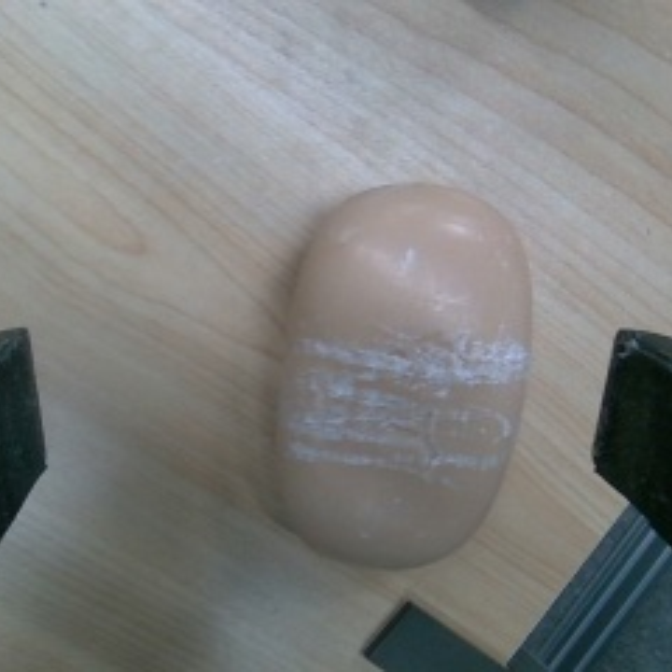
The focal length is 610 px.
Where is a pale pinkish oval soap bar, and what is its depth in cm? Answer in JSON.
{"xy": [407, 359], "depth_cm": 13.4}
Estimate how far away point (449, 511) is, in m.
0.142
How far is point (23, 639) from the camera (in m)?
0.160
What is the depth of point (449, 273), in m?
0.132
